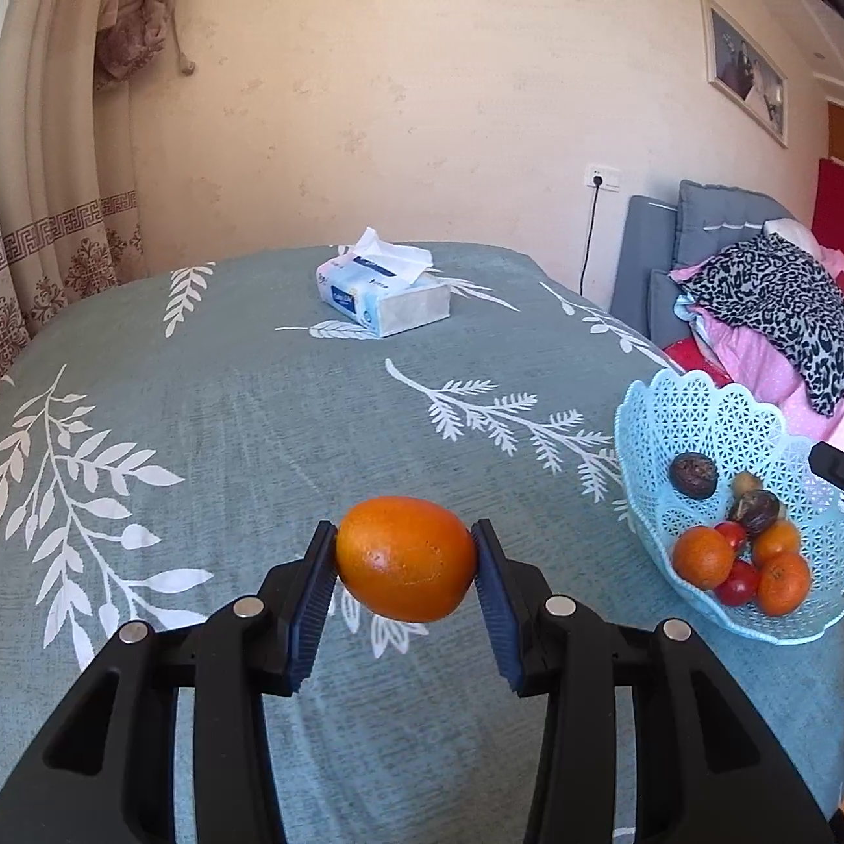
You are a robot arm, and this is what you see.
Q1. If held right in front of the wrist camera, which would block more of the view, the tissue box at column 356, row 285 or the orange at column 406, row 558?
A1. The tissue box

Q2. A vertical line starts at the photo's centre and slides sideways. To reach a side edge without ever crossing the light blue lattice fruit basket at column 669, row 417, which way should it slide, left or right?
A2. Left

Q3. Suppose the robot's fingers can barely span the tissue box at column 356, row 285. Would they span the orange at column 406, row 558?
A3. Yes

